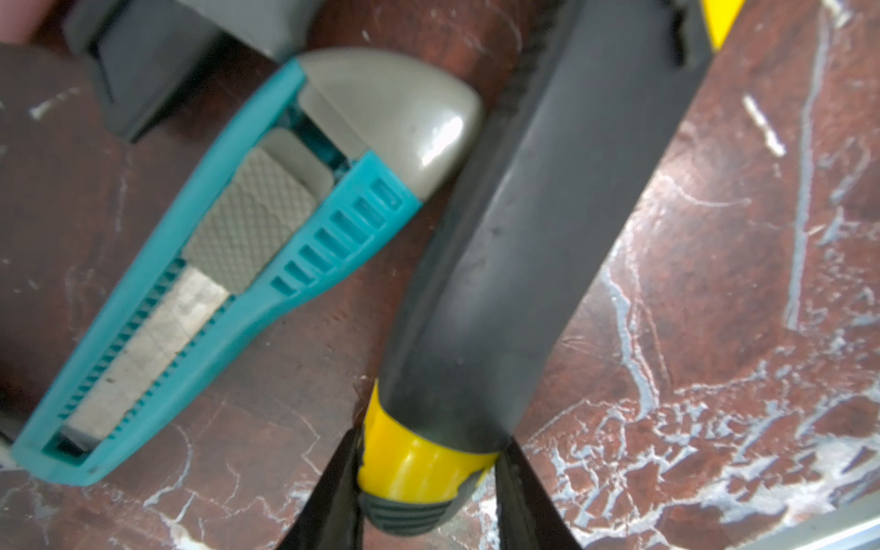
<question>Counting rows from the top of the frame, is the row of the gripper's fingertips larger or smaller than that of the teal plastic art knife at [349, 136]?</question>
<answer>The row number is larger for the gripper's fingertips.</answer>
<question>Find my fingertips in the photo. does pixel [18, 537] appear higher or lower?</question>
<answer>Pixel [18, 537] is lower in the photo.</answer>
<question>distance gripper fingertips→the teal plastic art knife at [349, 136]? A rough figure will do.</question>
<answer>Estimated at 9 cm.</answer>
